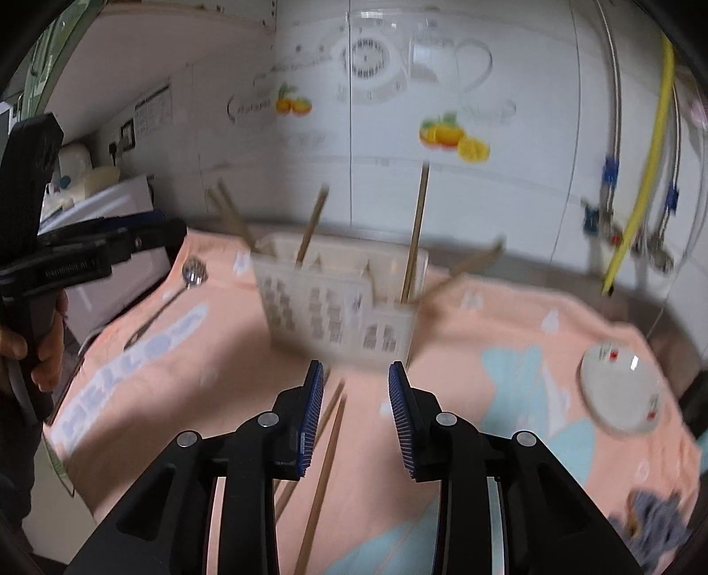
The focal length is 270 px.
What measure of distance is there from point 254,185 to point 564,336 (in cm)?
59.9

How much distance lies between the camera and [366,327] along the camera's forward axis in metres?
0.291

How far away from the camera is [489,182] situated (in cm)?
32.0

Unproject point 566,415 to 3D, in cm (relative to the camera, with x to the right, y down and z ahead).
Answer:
(28.1, 15.1, 25.2)

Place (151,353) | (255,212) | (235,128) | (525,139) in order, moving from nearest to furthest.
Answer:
(525,139)
(151,353)
(235,128)
(255,212)

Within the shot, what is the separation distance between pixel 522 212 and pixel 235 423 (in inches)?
18.41

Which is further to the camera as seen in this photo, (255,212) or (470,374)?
(255,212)

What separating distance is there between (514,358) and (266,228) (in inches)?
17.95

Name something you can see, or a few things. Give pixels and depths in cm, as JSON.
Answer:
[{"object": "wall", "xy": [258, 177], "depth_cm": 42.9}]

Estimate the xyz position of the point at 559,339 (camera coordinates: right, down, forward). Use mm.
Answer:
(340, 64, 351)

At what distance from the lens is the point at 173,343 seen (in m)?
0.370

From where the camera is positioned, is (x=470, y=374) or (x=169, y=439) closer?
(x=169, y=439)

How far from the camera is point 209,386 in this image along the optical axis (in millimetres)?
310

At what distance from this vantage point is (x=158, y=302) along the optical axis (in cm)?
45.6

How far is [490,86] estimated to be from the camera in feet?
0.783

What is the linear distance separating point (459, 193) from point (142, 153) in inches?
29.03

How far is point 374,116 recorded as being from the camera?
0.318m

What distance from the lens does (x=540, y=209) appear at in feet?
1.016
